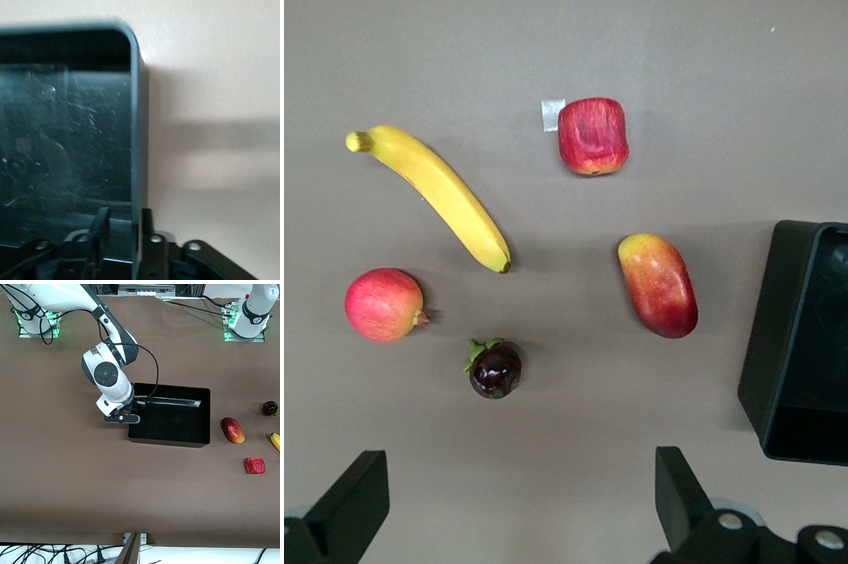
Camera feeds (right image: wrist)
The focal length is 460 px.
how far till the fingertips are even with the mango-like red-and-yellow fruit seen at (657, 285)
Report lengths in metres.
0.298 m

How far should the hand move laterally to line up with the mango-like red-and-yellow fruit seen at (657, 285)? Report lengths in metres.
0.115 m to the right

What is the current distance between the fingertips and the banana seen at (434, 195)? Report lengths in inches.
13.9 in

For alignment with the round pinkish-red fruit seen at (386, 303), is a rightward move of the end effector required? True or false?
false

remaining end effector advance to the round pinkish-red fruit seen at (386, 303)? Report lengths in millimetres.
298 mm

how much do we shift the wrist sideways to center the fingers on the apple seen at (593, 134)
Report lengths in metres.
0.047 m to the right

